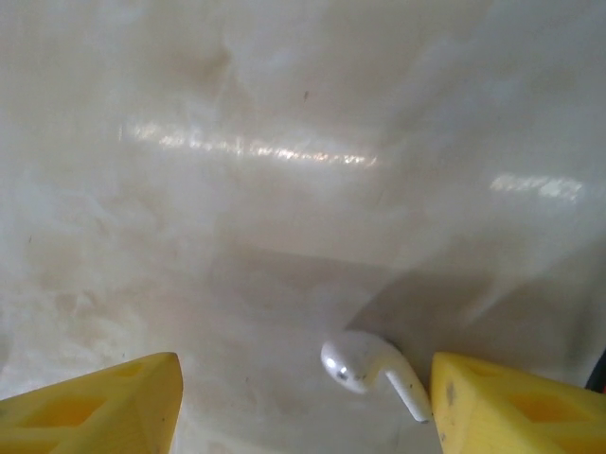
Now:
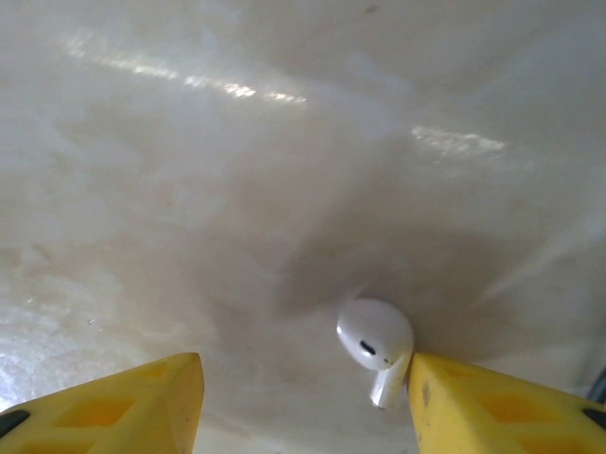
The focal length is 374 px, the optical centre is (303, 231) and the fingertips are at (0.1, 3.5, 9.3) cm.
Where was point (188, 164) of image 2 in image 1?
[189, 221]
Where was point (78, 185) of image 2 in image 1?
[113, 243]
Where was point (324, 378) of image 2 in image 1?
[315, 408]
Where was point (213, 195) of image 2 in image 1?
[208, 246]
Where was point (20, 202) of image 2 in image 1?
[75, 258]
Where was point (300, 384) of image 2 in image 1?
[295, 414]
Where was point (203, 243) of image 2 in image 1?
[203, 286]
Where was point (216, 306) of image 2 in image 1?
[218, 341]
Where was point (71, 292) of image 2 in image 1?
[110, 330]
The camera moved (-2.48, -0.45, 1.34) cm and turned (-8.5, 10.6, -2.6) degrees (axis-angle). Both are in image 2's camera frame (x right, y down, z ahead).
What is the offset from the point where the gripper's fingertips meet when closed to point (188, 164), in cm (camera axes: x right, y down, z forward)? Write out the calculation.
In image 1: (189, 221)
Lens distortion: small
Corrected for the turn = (189, 221) rotated by (8.5, -10.6, 2.6) degrees = (107, 154)
Parallax in x = 107 - 188 = -81 px
Pixels from centre = 107 - 303 = -196 px
Depth = (focal length × move right - pixels from centre × move ahead) / parallax = (374 × (-2.48) - (-196) × 1.34) / (-81) = (-927.52 - (-262.64)) / (-81) = -664.88 / (-81) = 8.2 cm
Right of the camera = (x - centre x) × depth / focal length = (188 - 303) × 8.2 / 374 = -2.5 cm
Down from the camera = (y - centre y) × depth / focal length = (164 - 231) × 8.2 / 374 = -1.5 cm
Offset = (right, down, depth) - fingertips = (-2.5, -1.5, 8.2) - (0.1, 3.5, 9.3) = (-2.6, -5.0, -1.1) cm
If I closed now, would that point be between the fingertips? no
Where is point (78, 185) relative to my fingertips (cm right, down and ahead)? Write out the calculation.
In image 1: (113, 243)
Lens distortion: small
Corrected for the turn = (113, 243) rotated by (8.5, -10.6, 2.6) degrees = (14, 174)
Parallax in x = 14 - 78 = -64 px
Pixels from centre = 14 - 303 = -289 px
Depth = (focal length × move right - pixels from centre × move ahead) / parallax = (374 × (-2.48) - (-289) × 1.34) / (-64) = (-927.52 - (-387.26)) / (-64) = -540.26 / (-64) = 8.4 cm
Right of the camera = (x - centre x) × depth / focal length = (78 - 303) × 8.4 / 374 = -5.1 cm
Down from the camera = (y - centre y) × depth / focal length = (185 - 231) × 8.4 / 374 = -1.0 cm
Offset = (right, down, depth) - fingertips = (-5.1, -1.0, 8.4) - (0.1, 3.5, 9.3) = (-5.2, -4.5, -0.9) cm
If I closed now, would that point be between the fingertips? no
